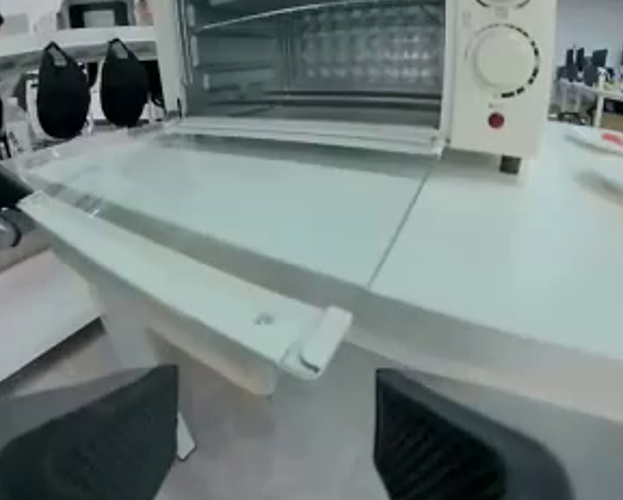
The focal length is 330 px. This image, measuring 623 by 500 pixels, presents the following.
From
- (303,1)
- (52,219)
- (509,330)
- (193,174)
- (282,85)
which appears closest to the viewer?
(509,330)

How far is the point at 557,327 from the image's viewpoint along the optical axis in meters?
0.11

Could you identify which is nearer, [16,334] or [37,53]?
[37,53]

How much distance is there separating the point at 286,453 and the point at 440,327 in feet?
2.70

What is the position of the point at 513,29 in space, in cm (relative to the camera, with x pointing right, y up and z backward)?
(14.5, 14.6, -17.8)

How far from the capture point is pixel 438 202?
204 mm

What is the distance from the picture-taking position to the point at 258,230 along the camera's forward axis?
6.89 inches

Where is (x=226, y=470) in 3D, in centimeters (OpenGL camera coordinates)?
(-19.7, -55.3, -72.6)

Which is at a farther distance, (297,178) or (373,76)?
(373,76)

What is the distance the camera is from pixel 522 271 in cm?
13.9

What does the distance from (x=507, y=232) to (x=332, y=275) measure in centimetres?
10.5

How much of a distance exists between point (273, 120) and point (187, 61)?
0.16 meters

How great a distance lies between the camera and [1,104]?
1.636 ft

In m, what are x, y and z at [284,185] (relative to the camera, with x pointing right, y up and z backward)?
(-0.019, 0.047, -0.234)

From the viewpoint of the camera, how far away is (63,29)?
84.2cm

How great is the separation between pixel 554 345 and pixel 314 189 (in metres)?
0.17

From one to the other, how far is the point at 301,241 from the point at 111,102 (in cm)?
94.7

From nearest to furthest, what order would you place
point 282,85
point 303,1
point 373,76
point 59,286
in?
point 303,1
point 373,76
point 282,85
point 59,286

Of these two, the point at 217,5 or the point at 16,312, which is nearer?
the point at 217,5

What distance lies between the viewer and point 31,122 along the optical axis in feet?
2.26

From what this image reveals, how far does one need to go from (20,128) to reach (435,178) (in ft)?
3.35

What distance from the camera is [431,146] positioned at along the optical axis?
0.25m

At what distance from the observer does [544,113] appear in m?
0.20
